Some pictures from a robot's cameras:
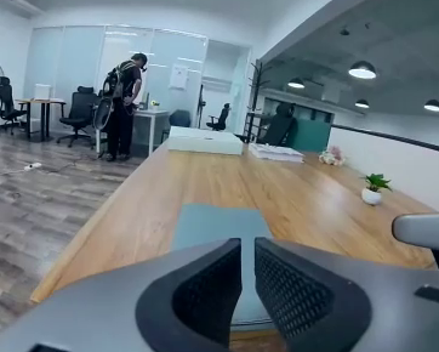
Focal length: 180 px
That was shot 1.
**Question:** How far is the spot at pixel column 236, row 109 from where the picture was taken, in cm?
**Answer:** 383.7 cm

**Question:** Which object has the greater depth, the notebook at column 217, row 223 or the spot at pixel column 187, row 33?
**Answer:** the spot at pixel column 187, row 33

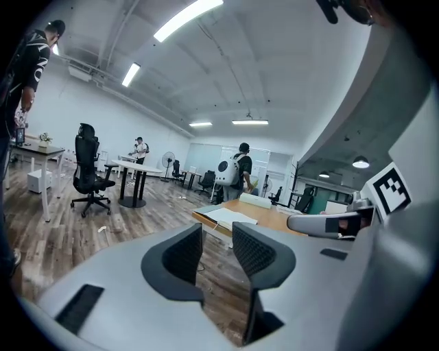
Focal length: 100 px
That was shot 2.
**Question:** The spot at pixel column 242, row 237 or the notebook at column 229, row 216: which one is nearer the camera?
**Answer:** the spot at pixel column 242, row 237

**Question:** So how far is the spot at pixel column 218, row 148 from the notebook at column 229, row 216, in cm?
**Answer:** 456.5 cm

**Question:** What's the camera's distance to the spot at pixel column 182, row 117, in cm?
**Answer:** 478.5 cm

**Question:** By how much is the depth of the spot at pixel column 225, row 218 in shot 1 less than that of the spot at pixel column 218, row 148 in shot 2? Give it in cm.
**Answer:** 453.2 cm

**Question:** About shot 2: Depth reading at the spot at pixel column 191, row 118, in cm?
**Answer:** 511.2 cm

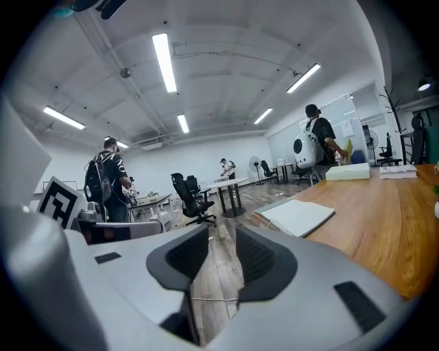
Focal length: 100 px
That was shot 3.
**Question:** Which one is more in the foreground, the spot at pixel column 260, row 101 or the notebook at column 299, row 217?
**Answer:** the notebook at column 299, row 217

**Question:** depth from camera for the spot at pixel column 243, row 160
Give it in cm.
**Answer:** 522.5 cm

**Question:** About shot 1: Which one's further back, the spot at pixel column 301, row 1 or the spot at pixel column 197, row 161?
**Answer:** the spot at pixel column 301, row 1

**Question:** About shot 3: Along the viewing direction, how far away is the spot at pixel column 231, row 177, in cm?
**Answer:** 423.6 cm

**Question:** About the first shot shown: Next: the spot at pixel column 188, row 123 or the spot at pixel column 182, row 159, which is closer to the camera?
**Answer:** the spot at pixel column 182, row 159

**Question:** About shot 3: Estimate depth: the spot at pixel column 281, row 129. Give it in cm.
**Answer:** 423.6 cm

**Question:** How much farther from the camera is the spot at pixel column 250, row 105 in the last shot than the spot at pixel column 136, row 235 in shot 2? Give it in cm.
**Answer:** 314.7 cm

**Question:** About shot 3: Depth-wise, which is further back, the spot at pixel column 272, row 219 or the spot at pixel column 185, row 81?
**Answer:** the spot at pixel column 185, row 81

